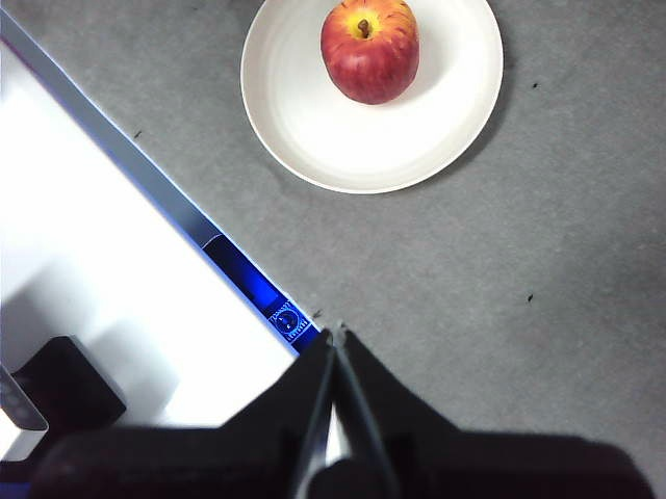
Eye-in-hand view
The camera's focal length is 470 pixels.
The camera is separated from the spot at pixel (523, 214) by 35.7 cm.
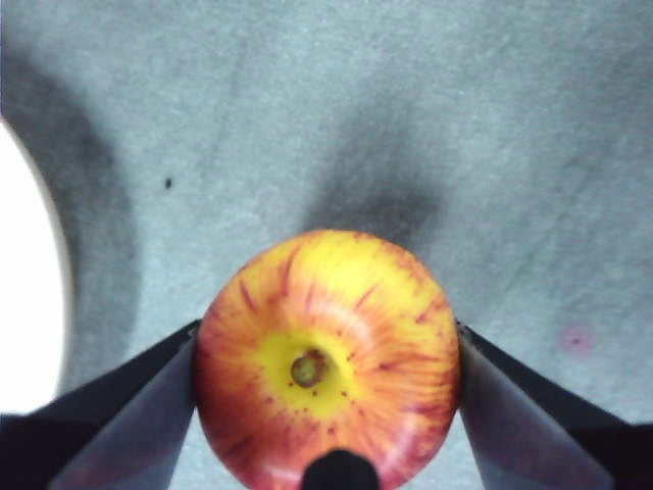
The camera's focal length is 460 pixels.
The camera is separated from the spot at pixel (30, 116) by 17.7 cm.
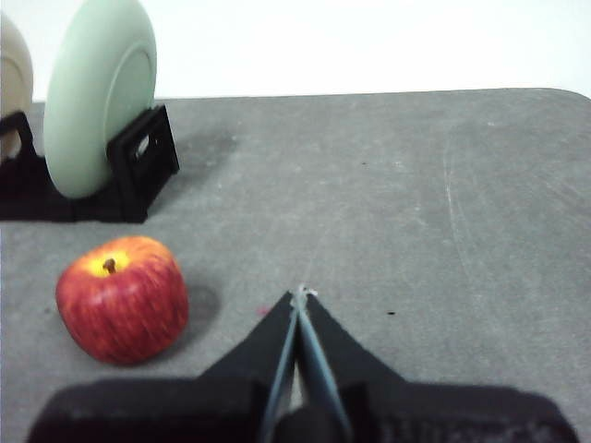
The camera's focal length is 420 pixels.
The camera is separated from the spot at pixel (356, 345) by 9.5 cm.
